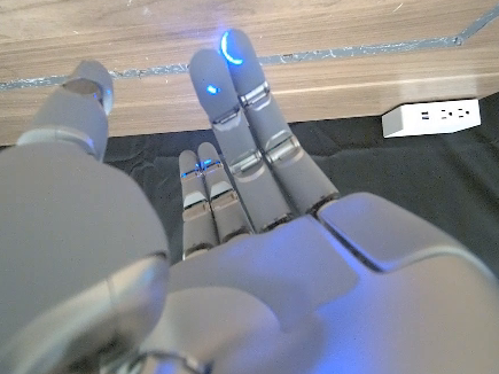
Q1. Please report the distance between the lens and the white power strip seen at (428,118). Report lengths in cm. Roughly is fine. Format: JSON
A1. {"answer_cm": 46}

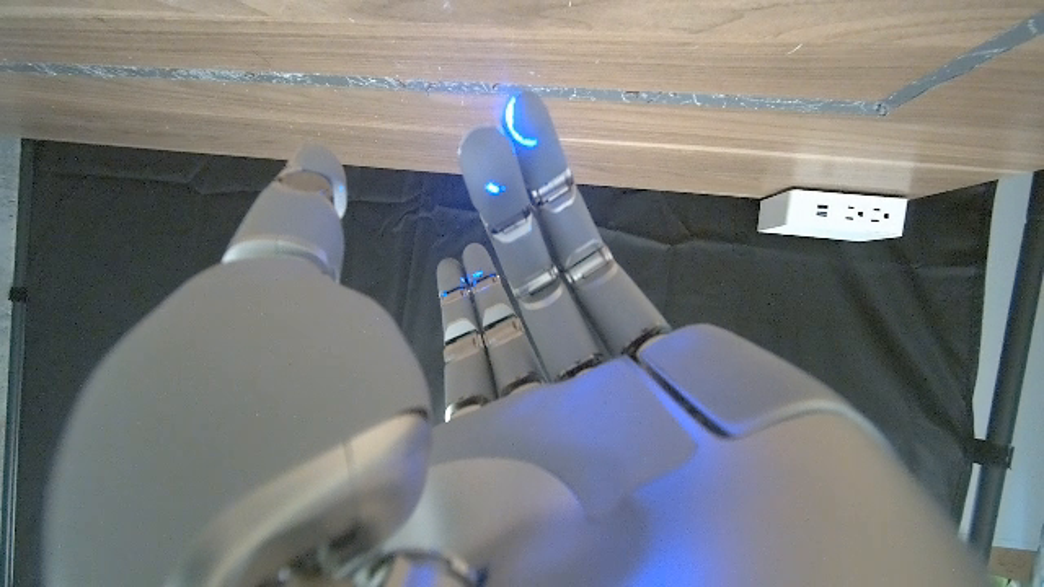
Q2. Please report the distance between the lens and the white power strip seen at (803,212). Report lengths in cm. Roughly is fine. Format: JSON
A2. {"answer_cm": 46}

